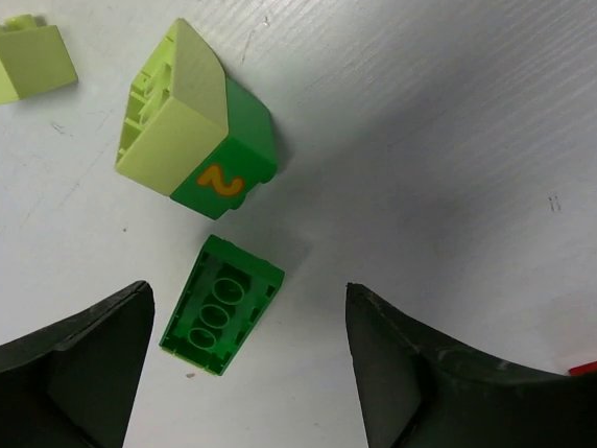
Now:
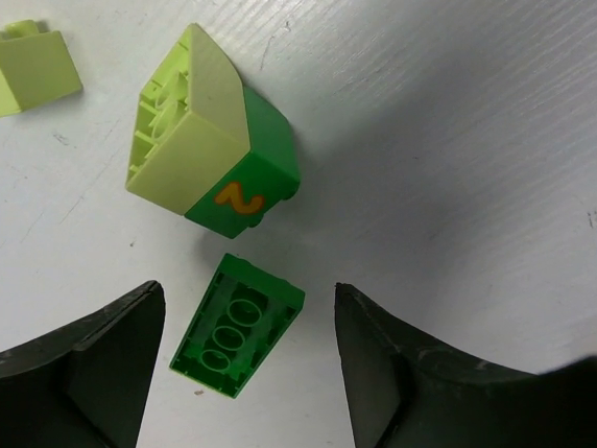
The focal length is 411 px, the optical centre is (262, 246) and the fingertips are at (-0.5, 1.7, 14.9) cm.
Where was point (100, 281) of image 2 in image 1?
[95, 264]
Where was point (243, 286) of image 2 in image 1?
[227, 266]
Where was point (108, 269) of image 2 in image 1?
[102, 253]
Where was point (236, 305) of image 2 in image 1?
[220, 284]
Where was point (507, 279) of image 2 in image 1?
[483, 265]
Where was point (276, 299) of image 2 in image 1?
[257, 278]
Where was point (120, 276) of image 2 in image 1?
[114, 260]
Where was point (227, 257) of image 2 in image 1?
[211, 238]
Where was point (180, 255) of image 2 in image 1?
[169, 237]
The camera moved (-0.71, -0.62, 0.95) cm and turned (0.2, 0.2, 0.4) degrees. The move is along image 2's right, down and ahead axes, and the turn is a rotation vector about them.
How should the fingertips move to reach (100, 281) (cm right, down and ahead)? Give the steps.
Match in image 1: (95, 264)
Lens distortion: small
Corrected for the turn = (95, 264) rotated by (-0.2, -0.2, -0.4) degrees = (93, 267)
Shift in y = 267 - 281 = -14 px
Pixels from centre = 267 - 246 = 21 px
Depth = (focal length × move down - pixels from centre × move ahead) / shift = (411 × (-0.62) - 21 × 0.95) / (-14) = (-254.82 - 19.95) / (-14) = -274.77 / (-14) = 19.6 cm
Right of the camera = (x - centre x) × depth / focal length = (100 - 262) × 19.6 / 411 = -7.7 cm
Down from the camera = (y - centre y) × depth / focal length = (281 - 246) × 19.6 / 411 = 1.7 cm
Offset = (right, down, depth) - fingertips = (-7.7, 1.7, 19.6) - (-0.5, 1.7, 14.9) = (-7.2, 0.0, 4.7) cm
Is that point where the fingertips would close? no
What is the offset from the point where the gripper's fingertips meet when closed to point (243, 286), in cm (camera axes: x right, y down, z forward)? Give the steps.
Match in image 1: (227, 266)
Lens distortion: small
Corrected for the turn = (227, 266) rotated by (-0.2, -0.2, -0.4) degrees = (226, 268)
Shift in y = 268 - 286 = -18 px
Pixels from centre = 268 - 246 = 22 px
Depth = (focal length × move down - pixels from centre × move ahead) / shift = (411 × (-0.62) - 22 × 0.95) / (-18) = (-254.82 - 20.9) / (-18) = -275.72 / (-18) = 15.3 cm
Right of the camera = (x - centre x) × depth / focal length = (243 - 262) × 15.3 / 411 = -0.7 cm
Down from the camera = (y - centre y) × depth / focal length = (286 - 246) × 15.3 / 411 = 1.5 cm
Offset = (right, down, depth) - fingertips = (-0.7, 1.5, 15.3) - (-0.5, 1.7, 14.9) = (-0.2, -0.2, 0.4) cm
Is that point where the fingertips would close? yes
